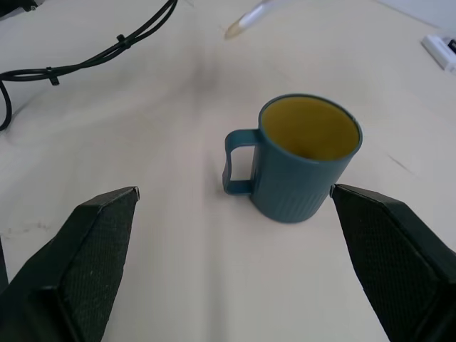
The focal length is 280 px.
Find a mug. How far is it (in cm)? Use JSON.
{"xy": [286, 182], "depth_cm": 21.8}
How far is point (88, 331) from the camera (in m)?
0.064
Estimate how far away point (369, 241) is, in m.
0.078
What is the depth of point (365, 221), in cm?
8.1
